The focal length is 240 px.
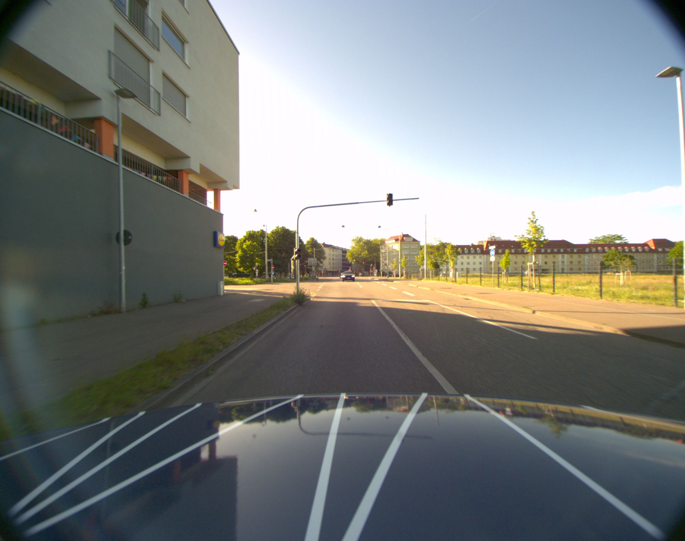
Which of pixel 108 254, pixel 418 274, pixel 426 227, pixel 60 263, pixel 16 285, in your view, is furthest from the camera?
pixel 418 274

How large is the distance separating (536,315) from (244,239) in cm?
5702

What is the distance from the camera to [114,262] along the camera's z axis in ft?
29.3

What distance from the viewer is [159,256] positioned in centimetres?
1103

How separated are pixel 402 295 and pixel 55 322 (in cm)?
1570

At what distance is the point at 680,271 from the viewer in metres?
8.28

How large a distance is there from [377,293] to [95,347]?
14.8 meters

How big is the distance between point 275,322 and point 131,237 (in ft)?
23.5

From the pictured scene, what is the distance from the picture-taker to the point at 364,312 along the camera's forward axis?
9660 mm

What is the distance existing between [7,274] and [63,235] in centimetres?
171

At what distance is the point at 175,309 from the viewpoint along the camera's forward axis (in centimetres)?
1028

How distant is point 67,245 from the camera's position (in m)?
7.45

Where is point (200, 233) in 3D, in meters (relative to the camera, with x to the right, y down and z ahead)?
(-8.45, -2.32, 14.23)

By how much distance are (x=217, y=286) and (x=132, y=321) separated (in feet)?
26.1

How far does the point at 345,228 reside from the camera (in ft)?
121

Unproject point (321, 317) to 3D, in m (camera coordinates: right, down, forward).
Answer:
(-0.83, 1.65, 9.06)

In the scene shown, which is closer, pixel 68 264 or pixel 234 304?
pixel 68 264

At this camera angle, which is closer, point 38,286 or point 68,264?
point 38,286

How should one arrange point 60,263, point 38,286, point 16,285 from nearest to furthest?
point 16,285
point 38,286
point 60,263

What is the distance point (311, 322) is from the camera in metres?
8.15

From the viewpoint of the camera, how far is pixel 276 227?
189 feet

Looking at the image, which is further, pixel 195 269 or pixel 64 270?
pixel 195 269

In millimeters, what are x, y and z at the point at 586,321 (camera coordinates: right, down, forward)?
(7898, 1583, 7827)
